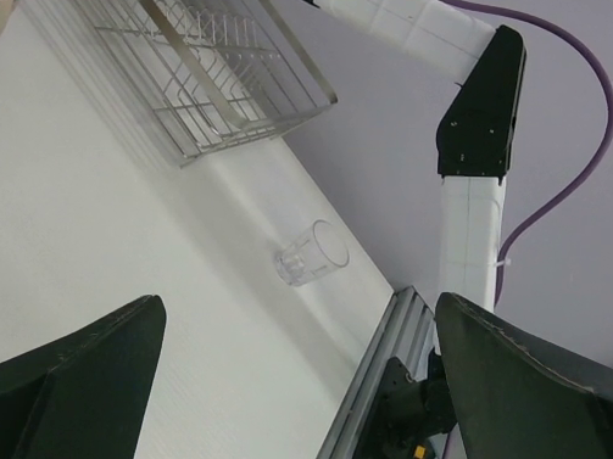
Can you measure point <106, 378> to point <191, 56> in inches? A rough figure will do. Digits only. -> 16
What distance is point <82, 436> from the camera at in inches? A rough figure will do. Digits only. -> 4
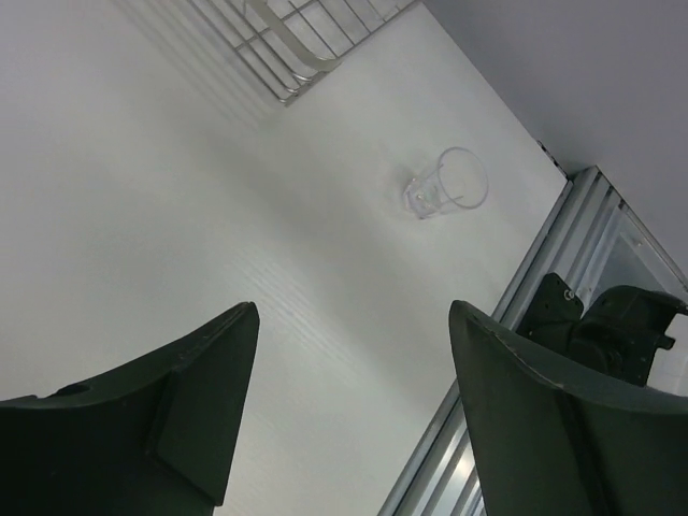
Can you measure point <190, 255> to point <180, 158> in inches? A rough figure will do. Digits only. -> 3
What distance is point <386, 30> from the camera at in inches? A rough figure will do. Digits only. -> 19
